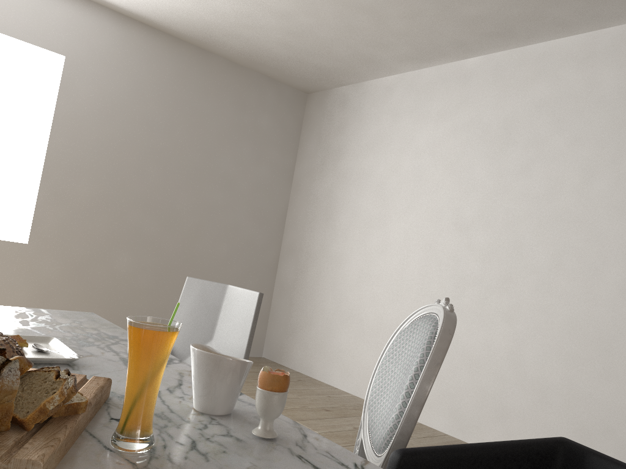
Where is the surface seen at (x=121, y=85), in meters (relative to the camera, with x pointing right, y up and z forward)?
(-1.35, 1.06, 3.83)

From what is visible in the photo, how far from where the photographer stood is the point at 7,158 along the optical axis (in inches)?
148

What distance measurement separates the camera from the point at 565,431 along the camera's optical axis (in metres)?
2.72

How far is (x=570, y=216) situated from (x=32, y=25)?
3.43 m

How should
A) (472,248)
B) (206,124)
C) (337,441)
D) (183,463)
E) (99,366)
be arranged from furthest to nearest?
(206,124) > (472,248) > (337,441) > (99,366) > (183,463)

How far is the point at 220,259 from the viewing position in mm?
4415

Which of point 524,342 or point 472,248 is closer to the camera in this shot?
point 524,342

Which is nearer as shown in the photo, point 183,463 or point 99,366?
point 183,463

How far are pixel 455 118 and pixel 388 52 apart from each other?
0.65 m

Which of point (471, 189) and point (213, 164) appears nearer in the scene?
point (471, 189)

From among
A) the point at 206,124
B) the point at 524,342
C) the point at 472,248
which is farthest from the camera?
the point at 206,124

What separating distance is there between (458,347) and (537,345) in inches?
19.6

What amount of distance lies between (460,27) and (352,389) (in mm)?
2495

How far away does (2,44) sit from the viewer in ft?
12.2

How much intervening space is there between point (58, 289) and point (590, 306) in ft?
10.6

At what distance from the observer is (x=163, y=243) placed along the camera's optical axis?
13.4ft

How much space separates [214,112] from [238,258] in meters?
1.20

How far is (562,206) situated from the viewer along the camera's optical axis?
2.93 meters

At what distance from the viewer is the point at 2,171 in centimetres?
375

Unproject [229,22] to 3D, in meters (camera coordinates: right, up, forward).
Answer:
(-0.56, 1.43, 3.65)

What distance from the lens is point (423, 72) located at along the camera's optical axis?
152 inches

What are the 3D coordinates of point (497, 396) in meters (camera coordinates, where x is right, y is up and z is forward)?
(1.03, -0.91, 3.03)

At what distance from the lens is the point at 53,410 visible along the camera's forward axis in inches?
25.9
